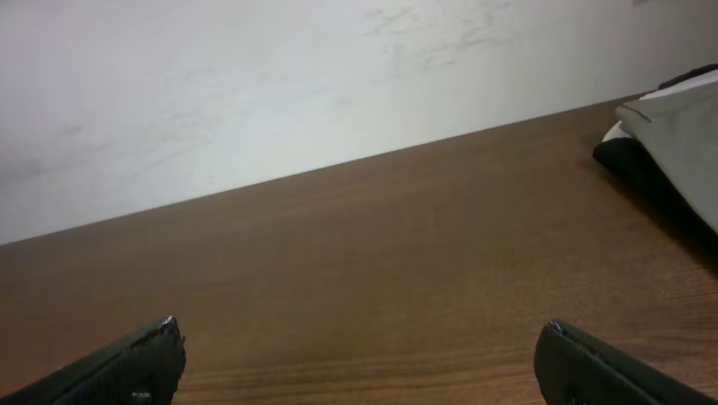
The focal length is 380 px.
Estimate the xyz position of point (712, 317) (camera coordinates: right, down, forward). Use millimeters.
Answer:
(234, 76, 250)

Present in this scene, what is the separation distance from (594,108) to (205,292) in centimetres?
59.3

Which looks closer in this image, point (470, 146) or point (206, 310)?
point (206, 310)

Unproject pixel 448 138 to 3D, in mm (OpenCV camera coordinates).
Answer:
(144, -102, 608)

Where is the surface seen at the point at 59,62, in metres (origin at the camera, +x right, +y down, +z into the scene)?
(-0.468, -0.218, 0.584)

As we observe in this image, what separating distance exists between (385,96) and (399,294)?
341mm

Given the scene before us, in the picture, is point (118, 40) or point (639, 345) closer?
point (639, 345)

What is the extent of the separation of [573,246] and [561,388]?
292 mm

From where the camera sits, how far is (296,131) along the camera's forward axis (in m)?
0.620

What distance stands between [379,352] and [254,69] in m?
0.456

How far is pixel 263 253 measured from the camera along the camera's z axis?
0.469m

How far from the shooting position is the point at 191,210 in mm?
651

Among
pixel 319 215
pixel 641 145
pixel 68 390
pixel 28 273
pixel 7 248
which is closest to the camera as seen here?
pixel 68 390

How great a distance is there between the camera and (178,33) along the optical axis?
553 mm

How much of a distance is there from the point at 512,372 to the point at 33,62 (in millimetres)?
773

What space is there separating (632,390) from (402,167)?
0.506 metres

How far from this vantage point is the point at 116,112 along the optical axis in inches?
24.43

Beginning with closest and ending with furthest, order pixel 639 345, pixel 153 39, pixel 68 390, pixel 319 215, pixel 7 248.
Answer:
pixel 68 390 < pixel 639 345 < pixel 319 215 < pixel 153 39 < pixel 7 248

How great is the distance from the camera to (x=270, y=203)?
23.06 inches

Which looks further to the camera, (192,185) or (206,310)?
(192,185)

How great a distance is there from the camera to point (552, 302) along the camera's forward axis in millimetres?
294

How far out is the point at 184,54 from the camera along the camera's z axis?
0.568 meters

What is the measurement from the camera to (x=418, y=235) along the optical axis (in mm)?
413
